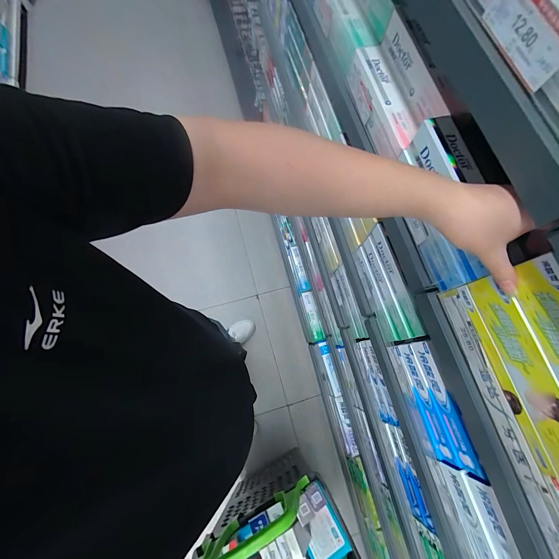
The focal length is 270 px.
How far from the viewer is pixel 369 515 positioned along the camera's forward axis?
39.61 inches

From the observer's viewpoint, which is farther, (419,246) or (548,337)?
(419,246)

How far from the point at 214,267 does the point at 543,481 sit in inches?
56.42

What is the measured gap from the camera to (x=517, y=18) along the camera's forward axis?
233 millimetres

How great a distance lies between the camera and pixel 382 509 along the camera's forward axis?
92.2cm

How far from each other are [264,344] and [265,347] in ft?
0.048

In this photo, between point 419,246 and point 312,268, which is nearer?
point 419,246

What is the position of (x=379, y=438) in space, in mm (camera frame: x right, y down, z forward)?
(305, 483, 814)

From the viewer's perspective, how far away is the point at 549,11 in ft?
0.703

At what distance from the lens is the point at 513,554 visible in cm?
40.7

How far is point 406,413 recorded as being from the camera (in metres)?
0.613

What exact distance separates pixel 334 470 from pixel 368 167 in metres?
1.426

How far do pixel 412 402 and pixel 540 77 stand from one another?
1.831 feet

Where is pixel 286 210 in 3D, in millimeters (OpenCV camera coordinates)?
(8, -83, 323)

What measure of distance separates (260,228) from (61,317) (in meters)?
1.280

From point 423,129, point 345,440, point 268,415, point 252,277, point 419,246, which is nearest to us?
point 423,129

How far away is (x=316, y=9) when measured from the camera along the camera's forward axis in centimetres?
58.7

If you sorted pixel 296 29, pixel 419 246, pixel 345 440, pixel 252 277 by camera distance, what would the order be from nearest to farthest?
1. pixel 419 246
2. pixel 296 29
3. pixel 345 440
4. pixel 252 277

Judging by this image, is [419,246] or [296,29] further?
[296,29]

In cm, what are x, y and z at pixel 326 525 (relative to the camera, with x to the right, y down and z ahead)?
(13.4, 70.3, 76.5)

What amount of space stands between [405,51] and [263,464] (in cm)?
144.6

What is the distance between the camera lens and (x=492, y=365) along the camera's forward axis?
345 mm

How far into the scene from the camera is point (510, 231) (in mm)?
268
